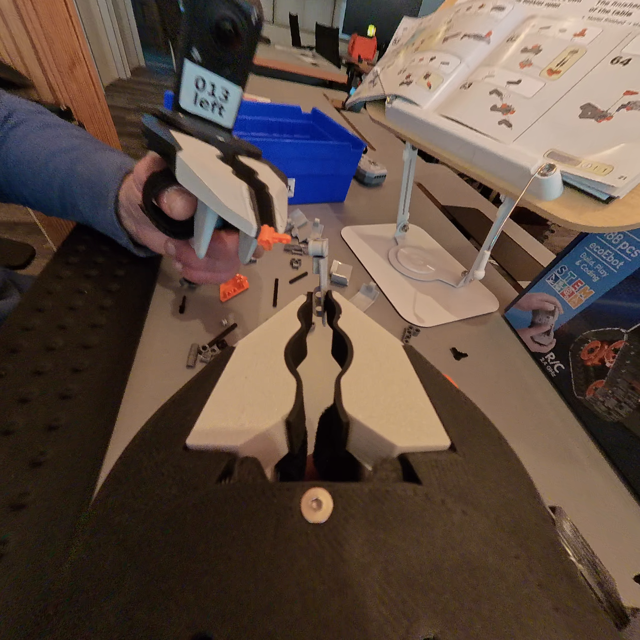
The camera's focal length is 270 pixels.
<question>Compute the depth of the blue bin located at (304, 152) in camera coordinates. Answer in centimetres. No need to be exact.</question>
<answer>41 cm.</answer>
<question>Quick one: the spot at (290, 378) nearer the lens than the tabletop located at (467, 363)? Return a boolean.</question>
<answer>True</answer>
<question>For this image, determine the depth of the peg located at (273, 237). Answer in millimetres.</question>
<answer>125 mm.</answer>
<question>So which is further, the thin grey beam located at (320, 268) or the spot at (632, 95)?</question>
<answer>The spot at (632, 95).</answer>
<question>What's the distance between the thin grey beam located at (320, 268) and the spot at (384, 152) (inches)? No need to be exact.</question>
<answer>34 in.</answer>
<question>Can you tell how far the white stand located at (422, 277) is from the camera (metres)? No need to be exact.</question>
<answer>0.38 m.</answer>
